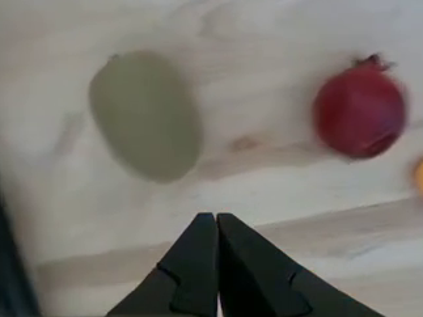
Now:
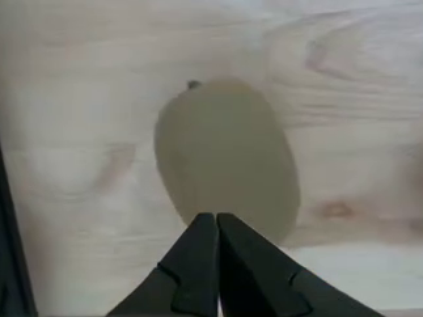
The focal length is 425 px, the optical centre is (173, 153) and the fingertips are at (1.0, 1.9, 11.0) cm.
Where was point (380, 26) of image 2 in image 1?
[249, 0]
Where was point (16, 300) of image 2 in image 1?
[7, 255]
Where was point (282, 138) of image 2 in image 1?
[188, 91]
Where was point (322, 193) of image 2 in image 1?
[229, 132]
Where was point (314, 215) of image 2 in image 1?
[228, 151]
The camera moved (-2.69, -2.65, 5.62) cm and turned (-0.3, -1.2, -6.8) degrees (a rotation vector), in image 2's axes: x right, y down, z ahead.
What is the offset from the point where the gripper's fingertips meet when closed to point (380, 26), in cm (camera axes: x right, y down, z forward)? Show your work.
In image 1: (249, 0)
Lens distortion: small
Corrected for the turn = (249, 0) rotated by (0.3, 1.2, 6.8) degrees = (276, 7)
Shift in x = 276 − 380 = -104 px
Pixels from centre = 276 − 173 = 103 px
Depth = (focal length × move right − pixels from centre × move ahead) ÷ shift = (425 × (-2.69) − 103 × 5.62) ÷ (-104) = (-1143.25 − 578.86) ÷ (-104) = -1722.11 ÷ (-104) = 16.6 cm
Right of the camera = (x − centre x) × depth ÷ focal length = (380 − 173) × 16.6 ÷ 425 = 8.1 cm
Down from the camera = (y − centre y) × depth ÷ focal length = (26 − 153) × 16.6 ÷ 425 = -5.0 cm
From the fingertips = (right, down, depth) − fingertips = (8.1, -5.0, 16.6) − (1.0, 1.9, 11.0) = (7.1, -6.9, 5.6) cm
Would the fingertips close on that exact spot? no
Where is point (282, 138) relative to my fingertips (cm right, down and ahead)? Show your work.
In image 1: (188, 91)
Lens distortion: small
Corrected for the turn = (188, 91) rotated by (0.3, 1.2, 6.8) degrees = (204, 91)
Shift in x = 204 − 282 = -78 px
Pixels from centre = 204 − 173 = 31 px
Depth = (focal length × move right − pixels from centre × move ahead) ÷ shift = (425 × (-2.69) − 31 × 5.62) ÷ (-78) = (-1143.25 − 174.22) ÷ (-78) = -1317.47 ÷ (-78) = 16.9 cm
Right of the camera = (x − centre x) × depth ÷ focal length = (282 − 173) × 16.9 ÷ 425 = 4.3 cm
Down from the camera = (y − centre y) × depth ÷ focal length = (138 − 153) × 16.9 ÷ 425 = -0.6 cm
From the fingertips = (right, down, depth) − fingertips = (4.3, -0.6, 16.9) − (1.0, 1.9, 11.0) = (3.3, -2.5, 5.9) cm
Would the fingertips close on that exact spot? no
